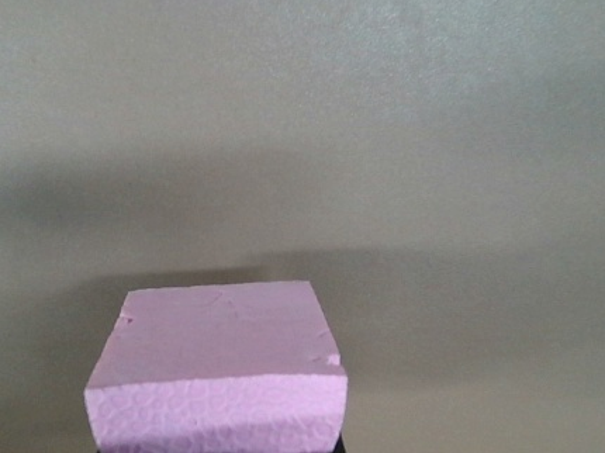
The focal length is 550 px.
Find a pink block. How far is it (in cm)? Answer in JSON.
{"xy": [217, 390], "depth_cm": 12.2}
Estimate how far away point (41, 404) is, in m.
0.253
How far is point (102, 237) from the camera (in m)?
0.232
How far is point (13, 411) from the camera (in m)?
0.254
